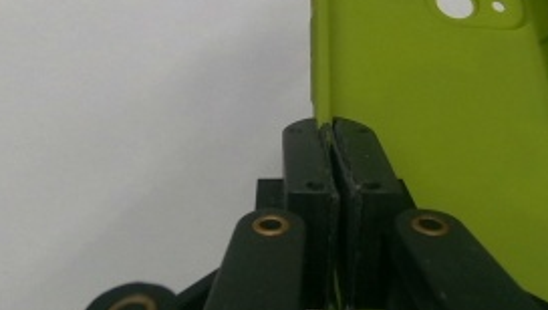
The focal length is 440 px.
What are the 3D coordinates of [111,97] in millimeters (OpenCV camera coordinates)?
(-79, -28, 211)

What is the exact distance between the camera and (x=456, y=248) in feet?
0.201

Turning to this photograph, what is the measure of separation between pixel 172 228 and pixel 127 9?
5.29 inches

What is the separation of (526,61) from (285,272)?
9.6cm

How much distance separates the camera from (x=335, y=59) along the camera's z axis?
0.371 ft

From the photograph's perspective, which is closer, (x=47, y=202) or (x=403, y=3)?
(x=403, y=3)

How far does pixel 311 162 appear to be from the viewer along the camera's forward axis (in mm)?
84

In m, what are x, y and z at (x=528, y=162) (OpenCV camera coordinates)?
(0.060, 0.002, 0.101)

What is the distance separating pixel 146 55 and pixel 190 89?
0.035 metres

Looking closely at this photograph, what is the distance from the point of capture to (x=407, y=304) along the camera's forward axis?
67 millimetres

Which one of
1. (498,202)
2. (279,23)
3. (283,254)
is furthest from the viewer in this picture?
(279,23)

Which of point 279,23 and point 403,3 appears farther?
point 279,23

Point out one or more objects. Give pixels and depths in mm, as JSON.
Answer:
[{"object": "case", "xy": [458, 111], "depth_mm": 107}]

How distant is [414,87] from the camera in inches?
4.34

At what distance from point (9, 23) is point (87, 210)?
13.4 centimetres

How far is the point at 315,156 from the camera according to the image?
0.086 metres

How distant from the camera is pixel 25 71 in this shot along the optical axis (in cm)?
22.3

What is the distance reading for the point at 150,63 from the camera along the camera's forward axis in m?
0.220
